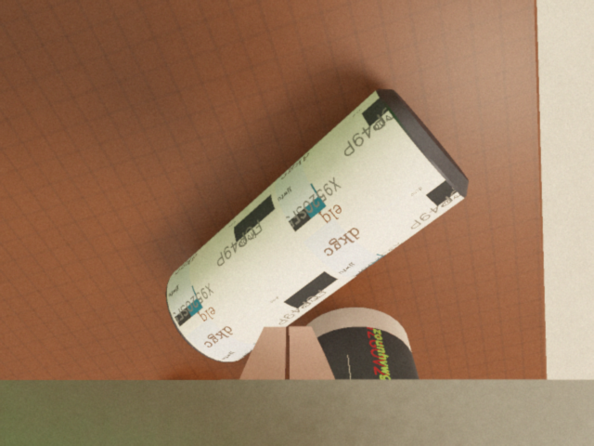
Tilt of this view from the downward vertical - 32°
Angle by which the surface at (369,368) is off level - 90°
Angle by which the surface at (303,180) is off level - 66°
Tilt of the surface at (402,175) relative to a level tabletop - 17°
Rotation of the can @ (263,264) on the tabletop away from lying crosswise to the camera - 44°
